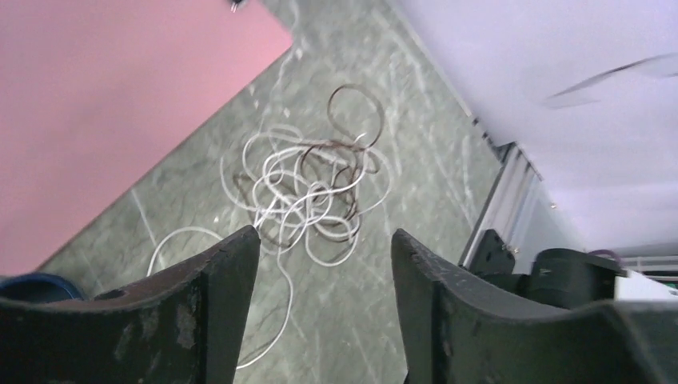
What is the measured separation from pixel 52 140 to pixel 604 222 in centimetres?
77.1

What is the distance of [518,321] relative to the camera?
0.154ft

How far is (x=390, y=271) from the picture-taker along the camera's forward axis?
376 mm

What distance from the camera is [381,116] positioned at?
0.423 meters

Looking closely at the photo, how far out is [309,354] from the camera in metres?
0.304

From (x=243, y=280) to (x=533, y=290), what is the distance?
32.0 cm

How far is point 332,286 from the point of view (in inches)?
13.08

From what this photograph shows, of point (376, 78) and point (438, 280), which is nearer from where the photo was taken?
point (438, 280)

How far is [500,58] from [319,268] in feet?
1.381

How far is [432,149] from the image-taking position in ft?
1.527

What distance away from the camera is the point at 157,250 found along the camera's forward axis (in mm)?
255

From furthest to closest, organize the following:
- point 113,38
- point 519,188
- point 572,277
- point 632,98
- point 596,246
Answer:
1. point 596,246
2. point 519,188
3. point 632,98
4. point 572,277
5. point 113,38

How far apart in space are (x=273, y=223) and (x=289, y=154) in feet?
0.234

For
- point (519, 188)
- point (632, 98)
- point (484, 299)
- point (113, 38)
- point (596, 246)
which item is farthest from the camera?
point (596, 246)

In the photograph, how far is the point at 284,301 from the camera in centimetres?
30.2

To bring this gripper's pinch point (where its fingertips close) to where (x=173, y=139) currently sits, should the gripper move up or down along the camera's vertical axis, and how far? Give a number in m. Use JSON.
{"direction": "up", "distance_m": 0.062}

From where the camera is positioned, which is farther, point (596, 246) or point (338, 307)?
point (596, 246)

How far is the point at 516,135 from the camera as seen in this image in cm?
58.3

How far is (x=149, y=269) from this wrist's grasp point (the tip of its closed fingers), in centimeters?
16.9

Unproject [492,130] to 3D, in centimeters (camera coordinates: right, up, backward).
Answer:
(26.7, 11.1, -59.6)

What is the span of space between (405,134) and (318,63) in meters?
0.140

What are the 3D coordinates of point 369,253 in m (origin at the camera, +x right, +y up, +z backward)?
(0.033, -0.062, -0.366)

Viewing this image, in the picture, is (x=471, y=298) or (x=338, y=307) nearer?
(x=471, y=298)

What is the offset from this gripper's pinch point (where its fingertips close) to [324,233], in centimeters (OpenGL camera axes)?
(-0.8, -2.1, -19.0)

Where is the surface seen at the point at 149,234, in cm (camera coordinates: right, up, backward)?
(-14.0, -3.0, -25.5)

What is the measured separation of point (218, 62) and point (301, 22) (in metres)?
0.121

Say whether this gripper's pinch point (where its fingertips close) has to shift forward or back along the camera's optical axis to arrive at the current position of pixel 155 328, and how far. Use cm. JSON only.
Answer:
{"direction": "back", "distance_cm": 8.3}
